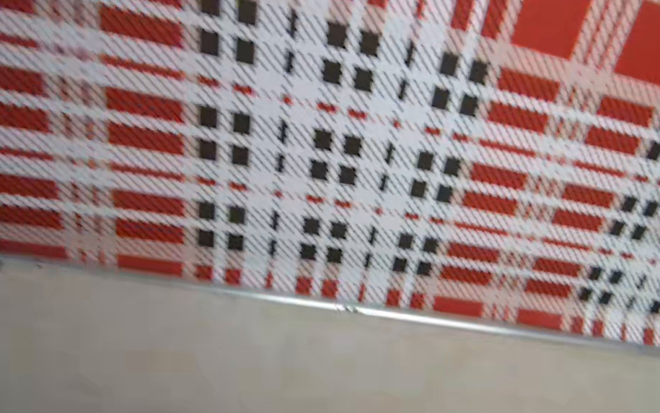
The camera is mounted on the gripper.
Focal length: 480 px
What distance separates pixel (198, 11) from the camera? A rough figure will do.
Close to 48 cm.

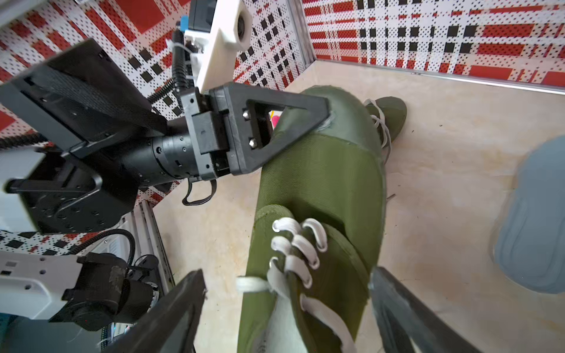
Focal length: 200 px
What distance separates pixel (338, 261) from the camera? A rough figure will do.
Close to 13 cm.

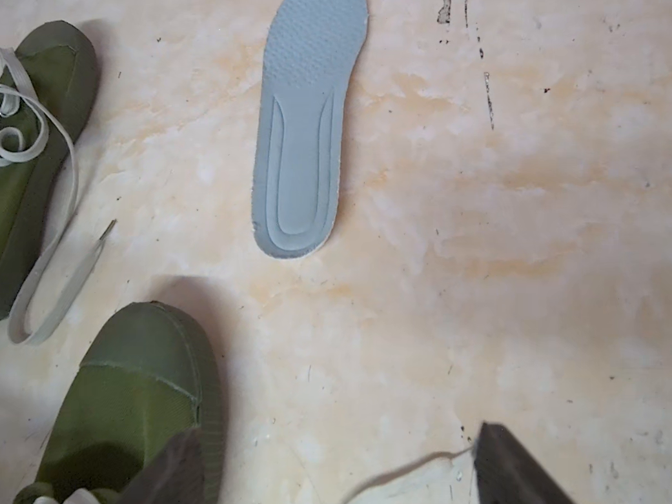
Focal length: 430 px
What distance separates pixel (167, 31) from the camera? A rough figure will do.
Close to 41 cm.

